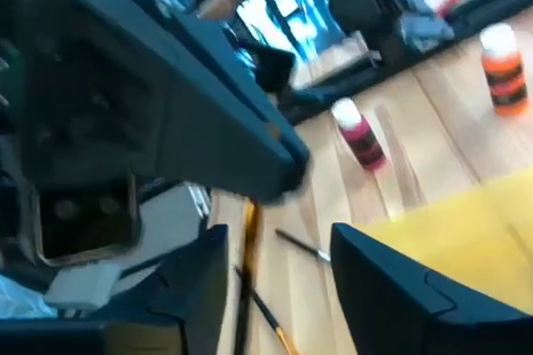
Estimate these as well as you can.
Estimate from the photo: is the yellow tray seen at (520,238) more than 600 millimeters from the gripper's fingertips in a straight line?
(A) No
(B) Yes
A
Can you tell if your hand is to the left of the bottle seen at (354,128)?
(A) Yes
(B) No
A
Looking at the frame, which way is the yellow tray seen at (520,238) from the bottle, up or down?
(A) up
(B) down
B
